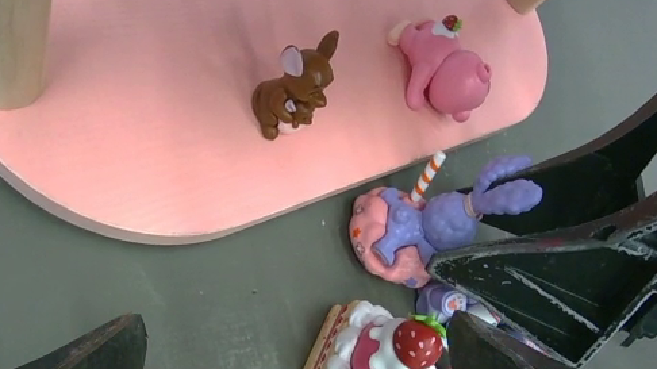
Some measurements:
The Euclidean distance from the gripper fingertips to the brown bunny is one hundred twenty-five millimetres.
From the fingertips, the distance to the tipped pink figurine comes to two hundred ten millimetres.
